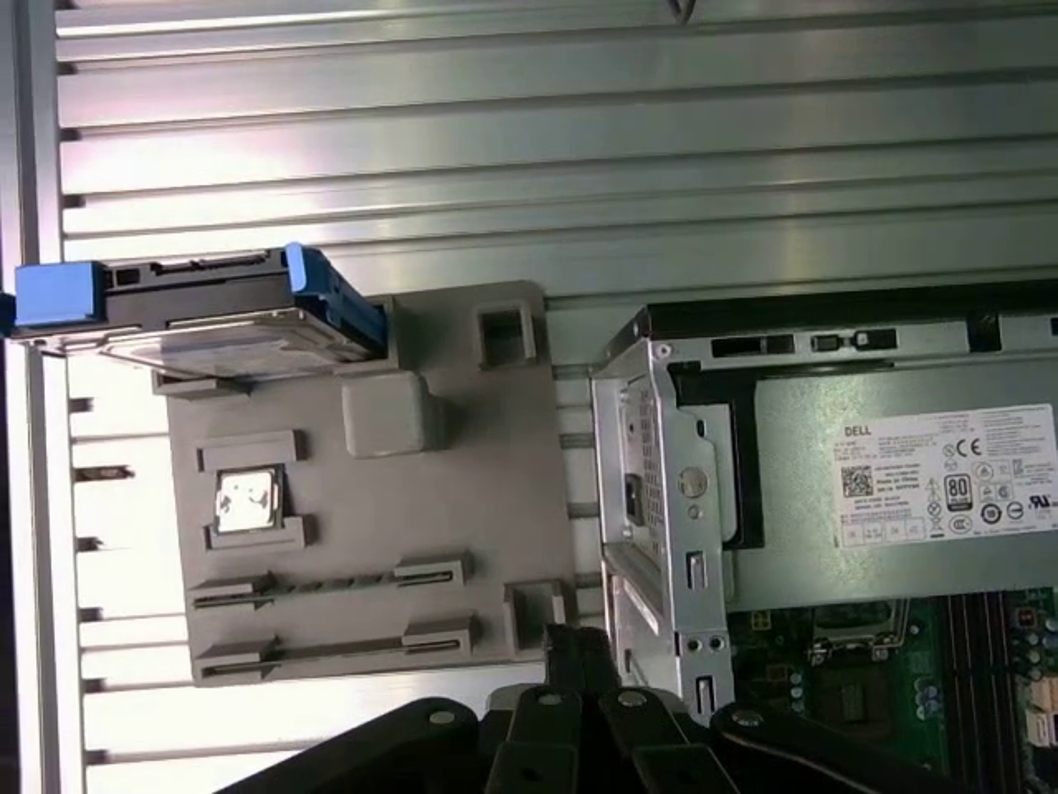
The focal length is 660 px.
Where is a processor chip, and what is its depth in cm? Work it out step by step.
Location: (248, 495)
Endpoints: (216, 502), (279, 499)
Size in the image = √((279 - 216)² + (502 - 499)²) = 63 px
Actual size ≈ 3.4 cm
Distance = focal length · actual size / size in the image = 660 · 3.4 / 63 = 35.6 cm
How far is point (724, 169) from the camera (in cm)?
38.3
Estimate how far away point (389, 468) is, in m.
0.36
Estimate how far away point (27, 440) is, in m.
0.37
